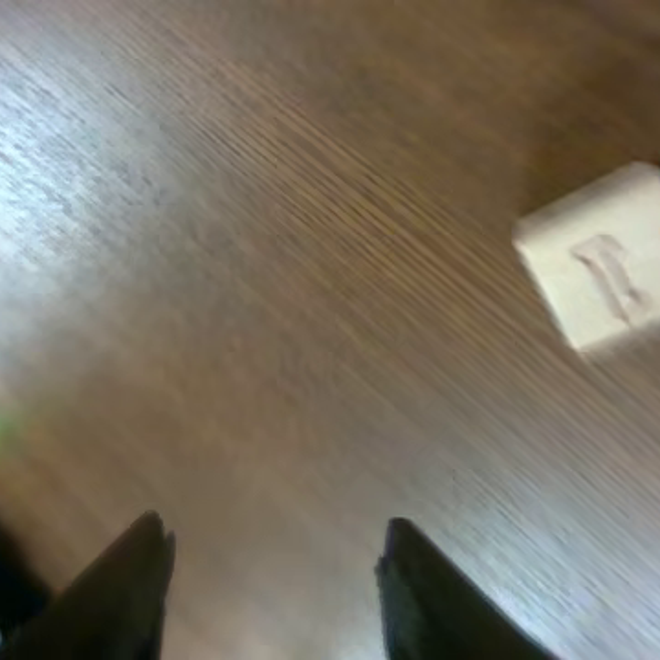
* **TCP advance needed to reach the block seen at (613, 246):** 51 millimetres
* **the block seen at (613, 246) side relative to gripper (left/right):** right
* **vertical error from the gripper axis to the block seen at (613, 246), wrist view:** up: 34 millimetres
